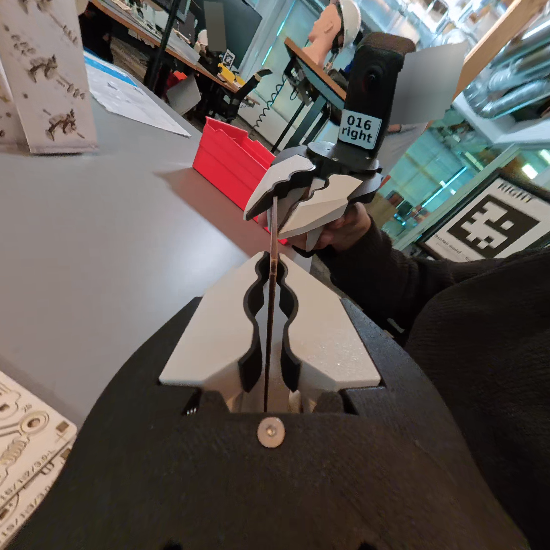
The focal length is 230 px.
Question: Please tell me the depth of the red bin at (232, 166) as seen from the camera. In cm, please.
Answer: about 47 cm

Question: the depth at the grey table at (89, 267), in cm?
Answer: about 21 cm

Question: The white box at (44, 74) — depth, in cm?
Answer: about 25 cm

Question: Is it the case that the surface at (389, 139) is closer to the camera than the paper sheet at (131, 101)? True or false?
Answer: false

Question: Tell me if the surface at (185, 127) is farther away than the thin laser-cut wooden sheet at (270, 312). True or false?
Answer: true

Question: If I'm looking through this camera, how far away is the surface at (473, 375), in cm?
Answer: about 24 cm

